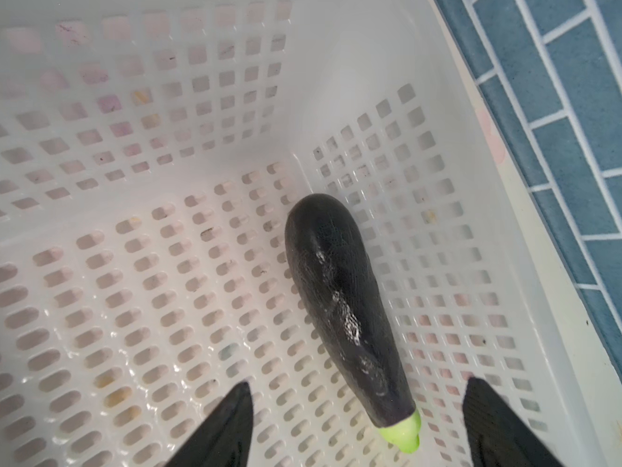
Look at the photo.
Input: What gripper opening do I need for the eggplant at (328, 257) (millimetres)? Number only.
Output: 38
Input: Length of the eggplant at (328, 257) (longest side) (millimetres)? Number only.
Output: 139
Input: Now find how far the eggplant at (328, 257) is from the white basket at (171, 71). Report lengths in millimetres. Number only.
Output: 99
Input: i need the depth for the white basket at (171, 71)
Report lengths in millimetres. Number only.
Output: 113
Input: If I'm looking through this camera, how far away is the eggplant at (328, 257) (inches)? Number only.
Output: 6.4
